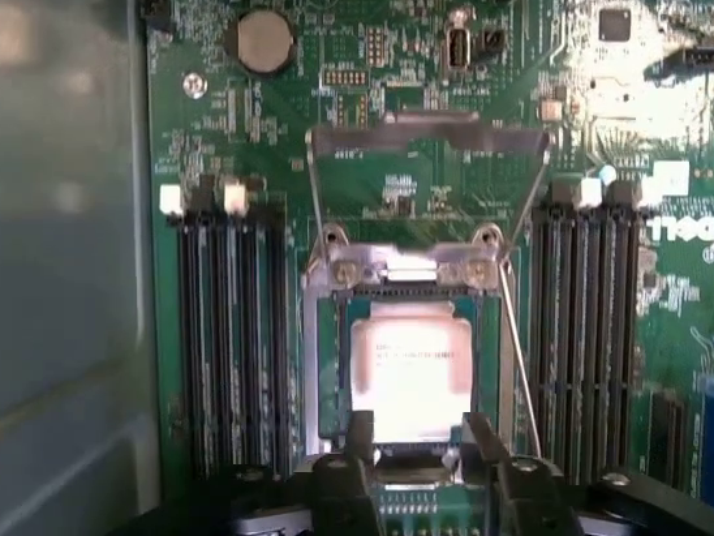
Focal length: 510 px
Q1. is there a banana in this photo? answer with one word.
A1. no

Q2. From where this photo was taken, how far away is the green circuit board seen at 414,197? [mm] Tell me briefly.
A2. About 181 millimetres.

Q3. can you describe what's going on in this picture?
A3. a black gripper is reaching in over a green computer motherboard with a processor in the middle. there are rows of dark memory slots on both sides, and a plain grey surface runs along the left. a bright glare washes out part of the upper right.

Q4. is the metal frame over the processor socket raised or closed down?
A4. it's raised, leaving the processor uncovered.

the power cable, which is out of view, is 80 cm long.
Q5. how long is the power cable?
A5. 80 cm

